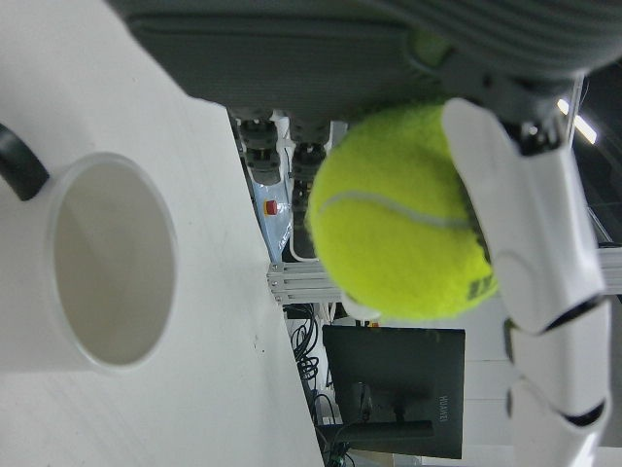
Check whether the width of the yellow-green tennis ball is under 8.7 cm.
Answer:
yes
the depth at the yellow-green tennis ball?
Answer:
10.2 cm
